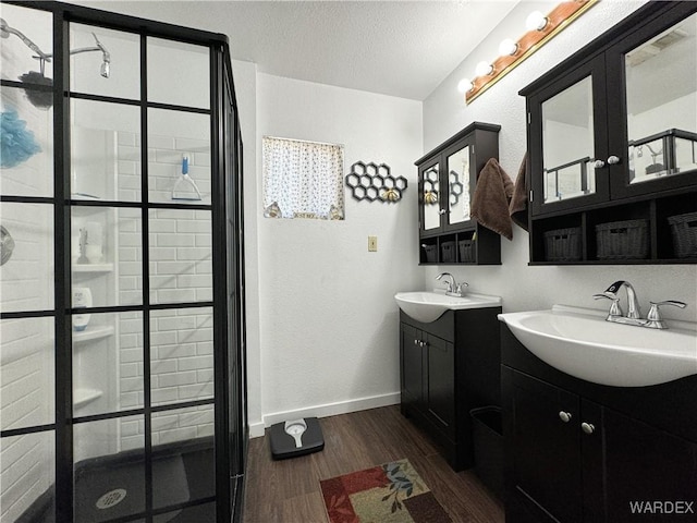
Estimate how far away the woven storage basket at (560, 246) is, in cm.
124.6
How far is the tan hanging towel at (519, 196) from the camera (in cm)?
142.0
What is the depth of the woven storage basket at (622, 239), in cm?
102.4
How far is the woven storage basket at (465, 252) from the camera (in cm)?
183.5
